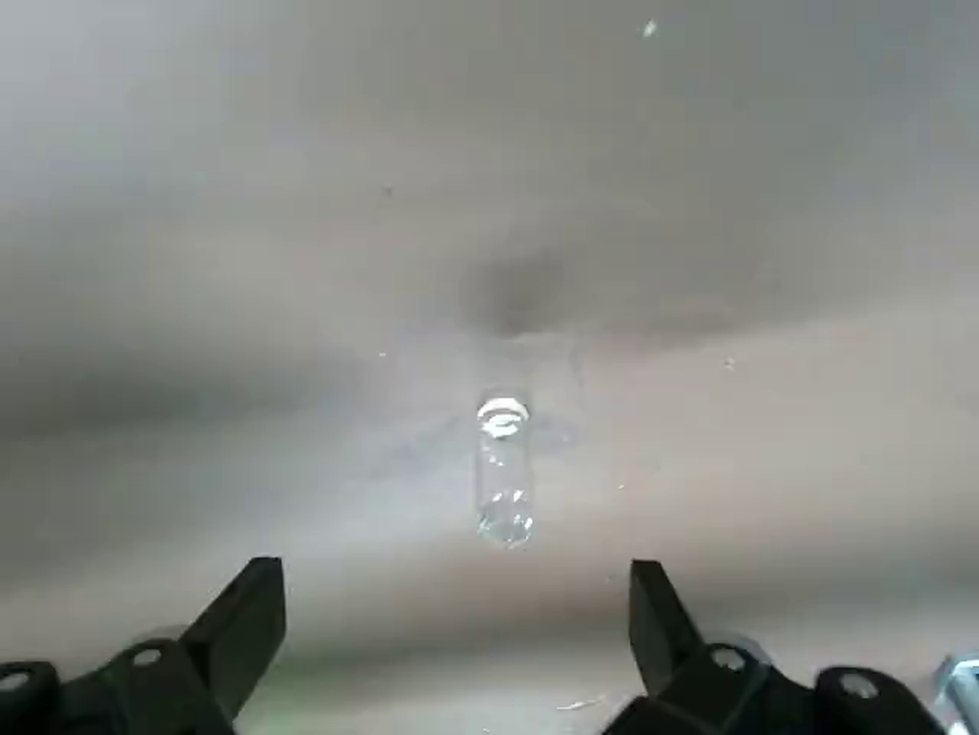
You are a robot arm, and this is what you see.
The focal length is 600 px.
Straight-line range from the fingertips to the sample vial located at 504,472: 6.7in.
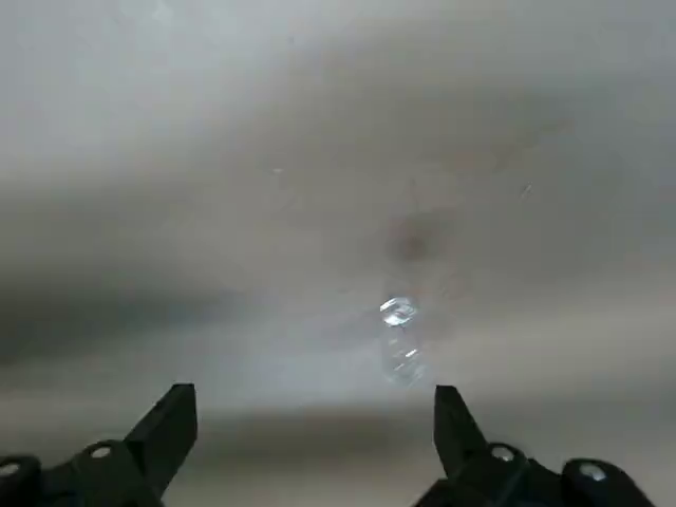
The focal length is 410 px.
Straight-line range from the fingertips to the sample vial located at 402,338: 8.2in.
